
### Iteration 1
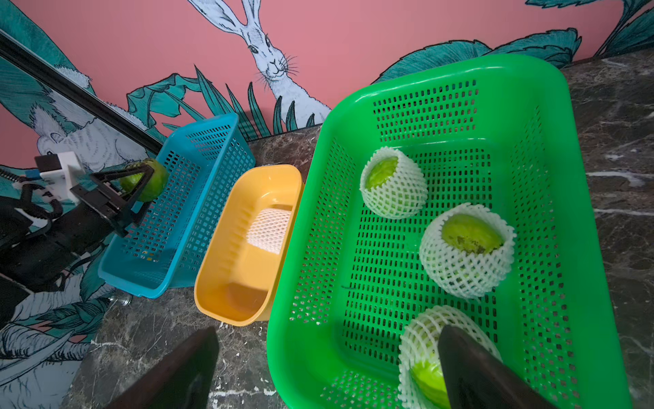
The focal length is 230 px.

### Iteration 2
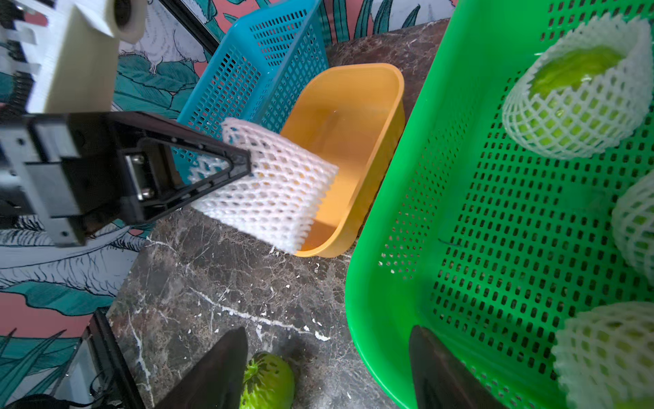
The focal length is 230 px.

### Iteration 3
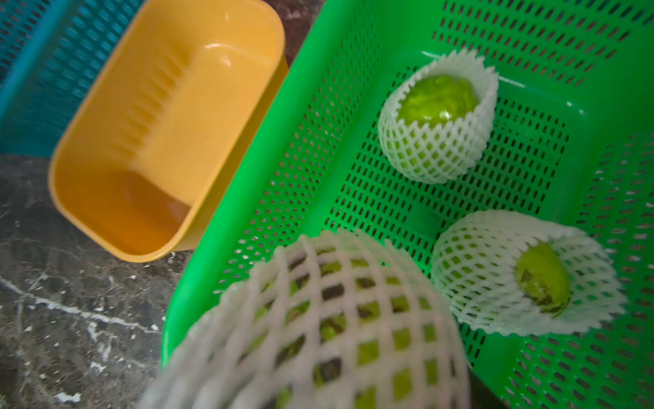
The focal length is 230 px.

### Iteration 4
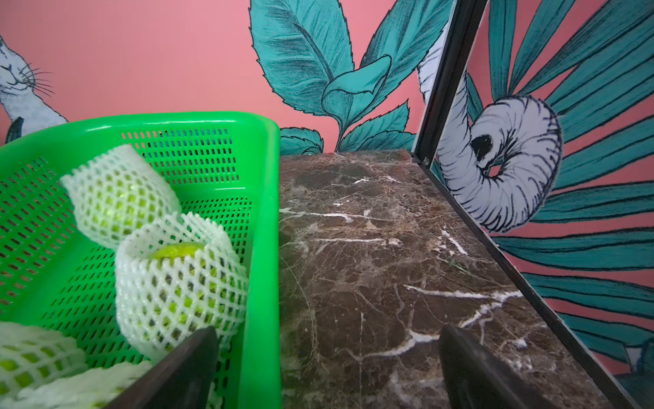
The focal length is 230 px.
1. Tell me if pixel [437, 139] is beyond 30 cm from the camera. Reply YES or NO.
YES
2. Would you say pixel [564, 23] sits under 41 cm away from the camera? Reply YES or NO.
YES
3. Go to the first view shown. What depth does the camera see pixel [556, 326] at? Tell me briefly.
Somewhere near 17.5 cm.
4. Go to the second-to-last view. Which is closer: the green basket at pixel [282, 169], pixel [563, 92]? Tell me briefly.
The green basket at pixel [282, 169], by the look of it.
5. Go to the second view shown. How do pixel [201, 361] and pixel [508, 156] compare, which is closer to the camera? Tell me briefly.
The nearer one is pixel [201, 361].
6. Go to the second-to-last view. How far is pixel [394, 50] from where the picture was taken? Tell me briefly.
Estimated at 22.8 cm.
